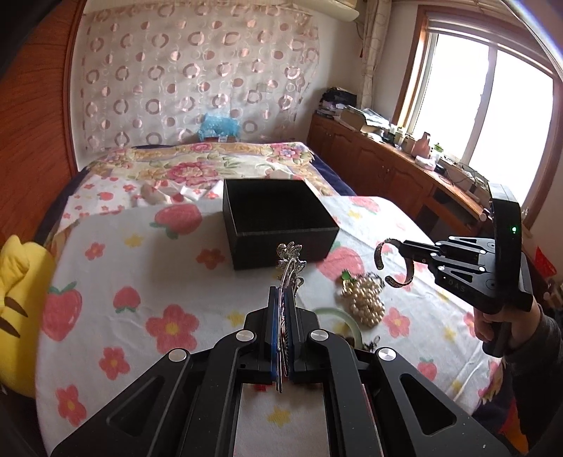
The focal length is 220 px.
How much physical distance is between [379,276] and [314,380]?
0.841ft

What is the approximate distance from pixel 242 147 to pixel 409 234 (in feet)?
3.874

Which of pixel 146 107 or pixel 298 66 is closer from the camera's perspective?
pixel 146 107

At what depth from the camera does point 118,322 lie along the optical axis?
164 mm

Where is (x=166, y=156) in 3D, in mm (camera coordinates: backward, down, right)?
(-1074, -483, -668)

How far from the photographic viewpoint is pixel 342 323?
0.219m

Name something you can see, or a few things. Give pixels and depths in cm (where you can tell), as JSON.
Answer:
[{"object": "open black box", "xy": [277, 218], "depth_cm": 33.9}, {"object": "rhinestone hairpin", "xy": [289, 261]}]

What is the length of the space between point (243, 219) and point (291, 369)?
277mm

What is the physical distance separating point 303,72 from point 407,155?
1.273 m

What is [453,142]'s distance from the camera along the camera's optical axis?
1.242 metres

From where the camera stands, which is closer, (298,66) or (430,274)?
(430,274)

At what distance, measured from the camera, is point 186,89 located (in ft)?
4.670

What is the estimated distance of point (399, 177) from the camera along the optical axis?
1298 mm

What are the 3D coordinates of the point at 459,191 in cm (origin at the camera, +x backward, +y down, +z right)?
(-104.0, -31.7, 117.2)

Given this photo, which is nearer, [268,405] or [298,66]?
[268,405]

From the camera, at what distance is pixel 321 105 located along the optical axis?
6.464 feet

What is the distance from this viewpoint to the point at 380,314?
23.1 centimetres

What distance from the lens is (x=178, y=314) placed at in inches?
7.62
